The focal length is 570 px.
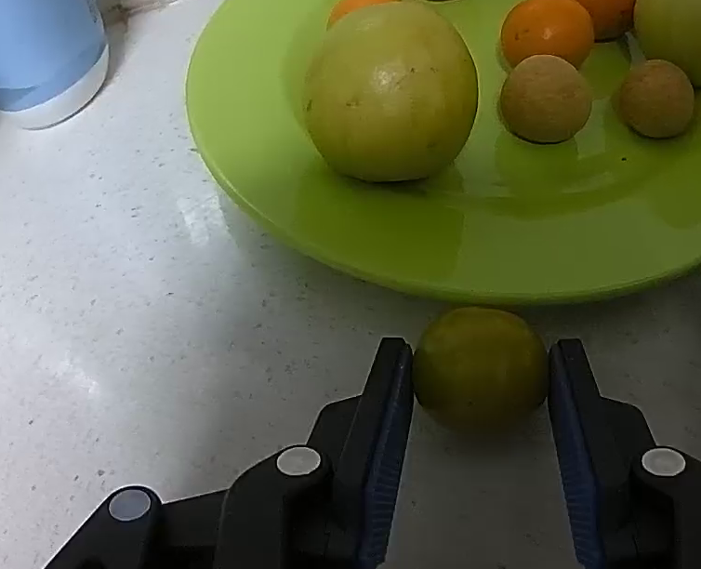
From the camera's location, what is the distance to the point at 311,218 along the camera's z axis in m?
0.146

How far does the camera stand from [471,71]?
0.144m

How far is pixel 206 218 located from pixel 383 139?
2.60 inches

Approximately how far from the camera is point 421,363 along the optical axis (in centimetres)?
11.7

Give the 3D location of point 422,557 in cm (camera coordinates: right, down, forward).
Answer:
(1.3, 6.1, 11.7)

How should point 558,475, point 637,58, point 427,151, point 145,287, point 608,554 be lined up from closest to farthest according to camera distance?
point 608,554, point 558,475, point 427,151, point 145,287, point 637,58

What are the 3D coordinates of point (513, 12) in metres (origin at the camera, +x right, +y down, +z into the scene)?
(0.053, -0.093, 0.173)

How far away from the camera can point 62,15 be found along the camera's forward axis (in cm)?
17.7

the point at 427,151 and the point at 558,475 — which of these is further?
the point at 427,151

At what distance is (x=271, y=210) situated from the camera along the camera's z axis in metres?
0.147

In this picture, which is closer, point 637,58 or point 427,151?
point 427,151

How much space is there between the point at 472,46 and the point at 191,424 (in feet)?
0.545

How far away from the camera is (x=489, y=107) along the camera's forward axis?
182 millimetres

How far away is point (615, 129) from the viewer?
0.563ft

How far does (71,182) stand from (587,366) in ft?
0.590

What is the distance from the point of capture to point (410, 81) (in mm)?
135

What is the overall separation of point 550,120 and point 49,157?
18.5 centimetres

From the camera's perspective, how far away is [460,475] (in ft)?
0.413

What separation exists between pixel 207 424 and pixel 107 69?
171 millimetres

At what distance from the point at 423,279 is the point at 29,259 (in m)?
0.135

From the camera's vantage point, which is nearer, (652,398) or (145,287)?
(652,398)

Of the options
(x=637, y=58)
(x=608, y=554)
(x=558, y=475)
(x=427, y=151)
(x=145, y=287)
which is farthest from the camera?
(x=637, y=58)

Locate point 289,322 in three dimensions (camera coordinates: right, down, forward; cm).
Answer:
(-1.6, 1.0, 15.3)
